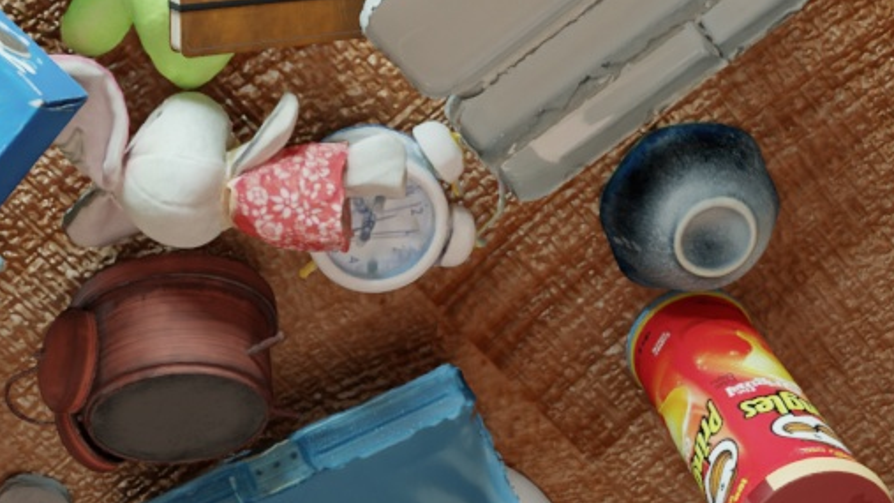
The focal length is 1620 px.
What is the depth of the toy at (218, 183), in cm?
84.2
